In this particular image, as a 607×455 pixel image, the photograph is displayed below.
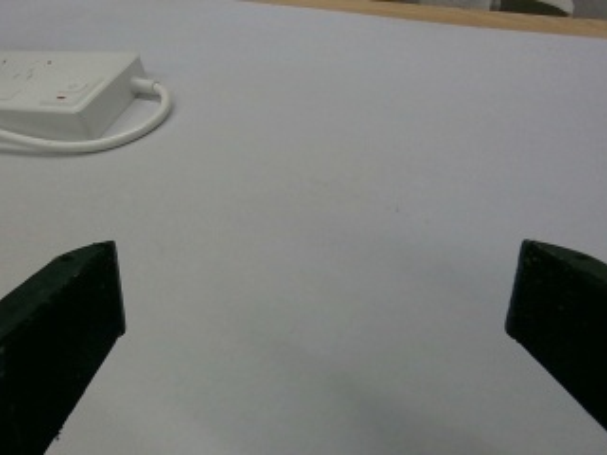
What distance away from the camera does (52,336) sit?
0.064 metres

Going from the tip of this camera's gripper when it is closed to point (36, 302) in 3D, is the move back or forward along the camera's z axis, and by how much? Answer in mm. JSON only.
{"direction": "back", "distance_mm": 50}

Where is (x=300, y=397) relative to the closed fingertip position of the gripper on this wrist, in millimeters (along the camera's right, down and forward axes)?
(-2, 54, 33)

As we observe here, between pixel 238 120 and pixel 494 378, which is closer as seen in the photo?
pixel 494 378

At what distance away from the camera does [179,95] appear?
30.5 centimetres

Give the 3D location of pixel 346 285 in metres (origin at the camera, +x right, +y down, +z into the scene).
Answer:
(0.018, 0.025, 0.178)

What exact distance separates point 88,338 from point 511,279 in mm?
162

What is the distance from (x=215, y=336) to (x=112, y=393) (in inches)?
1.68

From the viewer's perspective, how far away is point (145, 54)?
1.193ft

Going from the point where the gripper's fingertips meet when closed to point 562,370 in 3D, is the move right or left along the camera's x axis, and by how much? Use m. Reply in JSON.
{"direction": "right", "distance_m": 0.050}

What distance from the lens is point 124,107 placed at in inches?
11.38

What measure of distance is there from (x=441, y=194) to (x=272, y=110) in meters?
0.129

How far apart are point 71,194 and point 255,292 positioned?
135 mm

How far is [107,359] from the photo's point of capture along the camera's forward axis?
0.517 feet

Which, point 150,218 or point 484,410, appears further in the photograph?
point 150,218

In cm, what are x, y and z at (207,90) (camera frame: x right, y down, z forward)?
(-7.3, -10.4, 30.8)

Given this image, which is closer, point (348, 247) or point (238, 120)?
point (348, 247)

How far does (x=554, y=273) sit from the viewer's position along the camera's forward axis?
0.084 m

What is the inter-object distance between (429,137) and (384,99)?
0.050 meters

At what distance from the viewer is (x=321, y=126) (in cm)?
26.3

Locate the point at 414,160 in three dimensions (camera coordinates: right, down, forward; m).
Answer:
(0.061, -0.037, 0.234)

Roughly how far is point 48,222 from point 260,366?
14.8 cm

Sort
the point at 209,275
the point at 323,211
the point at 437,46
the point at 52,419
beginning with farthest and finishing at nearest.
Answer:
the point at 437,46 > the point at 323,211 > the point at 209,275 > the point at 52,419

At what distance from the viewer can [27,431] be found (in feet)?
0.190

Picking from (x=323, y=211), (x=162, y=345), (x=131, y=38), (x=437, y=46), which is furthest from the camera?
(x=131, y=38)

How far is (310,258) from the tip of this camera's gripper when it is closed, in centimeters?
7.7

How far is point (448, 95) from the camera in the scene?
278 millimetres
